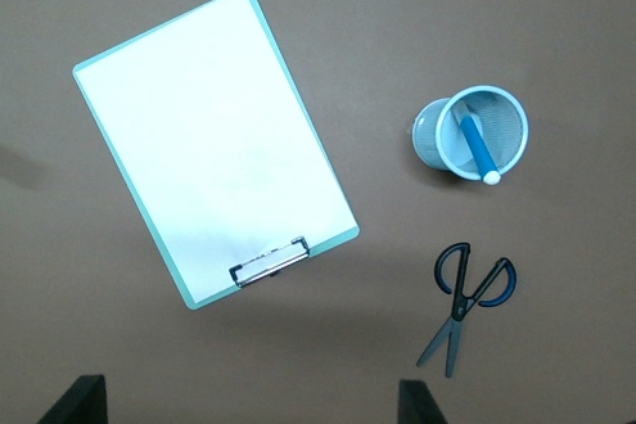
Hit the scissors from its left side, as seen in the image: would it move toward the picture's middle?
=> no
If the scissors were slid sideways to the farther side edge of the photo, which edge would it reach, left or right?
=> left
